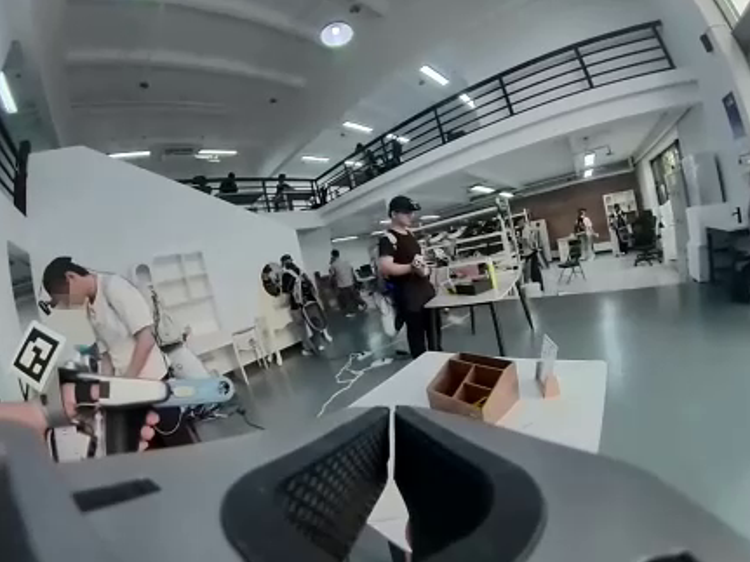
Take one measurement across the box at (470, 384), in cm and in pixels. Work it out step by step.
Real size ≈ 24.0 cm
Endpoints: (435, 376), (520, 397)
Apparent size = sqrt((520 - 435)^2 + (397 - 376)^2) = 88 px
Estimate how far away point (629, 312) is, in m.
2.458
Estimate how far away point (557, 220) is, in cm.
530.8
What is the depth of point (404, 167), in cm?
459.8
